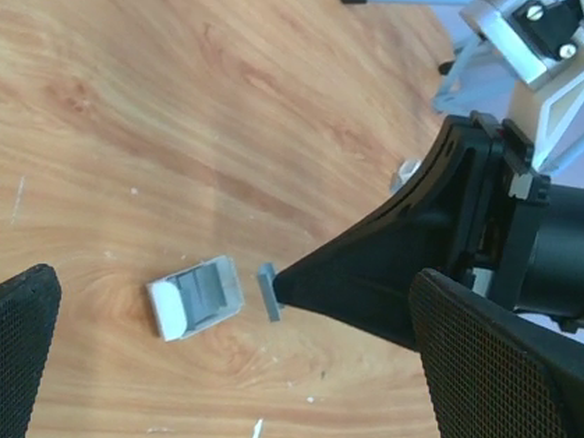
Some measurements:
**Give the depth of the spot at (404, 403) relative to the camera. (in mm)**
540 mm

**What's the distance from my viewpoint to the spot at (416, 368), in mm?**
576 mm

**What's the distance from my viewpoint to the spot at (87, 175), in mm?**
285 mm

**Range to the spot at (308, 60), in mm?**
521 mm

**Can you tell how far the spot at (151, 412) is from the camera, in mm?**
290 mm

